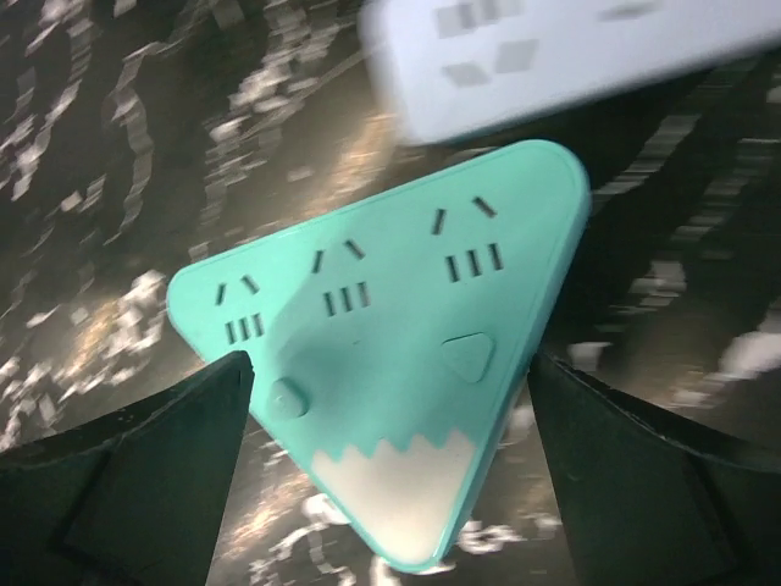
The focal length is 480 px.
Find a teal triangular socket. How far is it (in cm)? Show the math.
Pixel: (388, 316)
Edges: (279, 443), (583, 170)
Size in the image = sqrt((583 - 279)^2 + (443 - 170)^2) = 409 px
Physical size: about 12.7 cm
Distance from the camera = focal length * physical size / size in the image = 480 * 12.7 / 409 = 14.9 cm
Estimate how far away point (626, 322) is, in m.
0.158
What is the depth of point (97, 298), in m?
0.236
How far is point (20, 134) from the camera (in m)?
0.227
